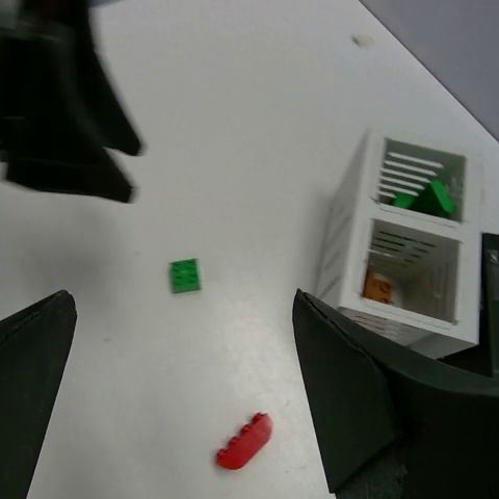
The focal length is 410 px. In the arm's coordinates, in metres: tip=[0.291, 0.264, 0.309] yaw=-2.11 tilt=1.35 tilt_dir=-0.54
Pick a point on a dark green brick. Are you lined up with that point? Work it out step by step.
Dark green brick: pixel (429, 198)
Where the gripper would land, going straight down: (200, 400)
Error right in the image ≈ 0.217 m
Error up in the image ≈ 0.166 m
Image right, in the arm's axes = (cos(yaw), sin(yaw)) = (cos(-2.11), sin(-2.11)) = (-0.513, -0.858)
Image up, in the arm's axes = (-sin(yaw), cos(yaw)) = (0.858, -0.513)
Move = error right · image right + error up · image up = 0.217 · (-0.513, -0.858) + 0.166 · (0.858, -0.513) = (0.031, -0.271) m
New position = tip + move = (0.291, 0.264) + (0.031, -0.271) = (0.322, -0.007) m
Length of the move = √(0.031² + (-0.271)²) = 0.273 m
Lined up (within 0.02 m)? 0.273 ≥ 0.02, so no
